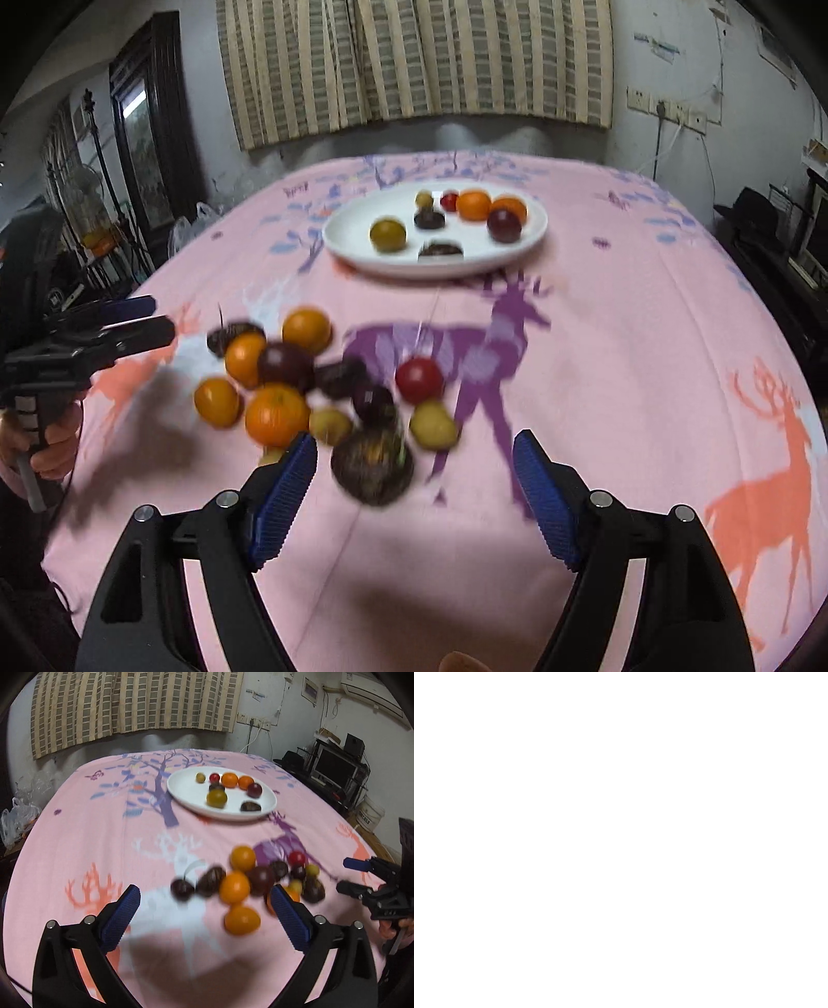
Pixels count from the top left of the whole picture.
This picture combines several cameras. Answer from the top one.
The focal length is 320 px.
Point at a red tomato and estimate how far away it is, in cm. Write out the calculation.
Pixel: (420, 380)
Endpoints: (397, 386), (441, 372)
Size in the image = √((441 − 397)² + (386 − 372)²) = 46 px
Physical size ≈ 2.8 cm
Depth = focal length × physical size ÷ size in the image = 320 × 2.8 ÷ 46 = 19.5 cm
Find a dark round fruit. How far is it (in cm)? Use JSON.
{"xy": [371, 468], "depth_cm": 14.9}
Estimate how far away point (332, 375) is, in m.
0.195
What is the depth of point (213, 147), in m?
1.092
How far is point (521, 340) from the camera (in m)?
0.226
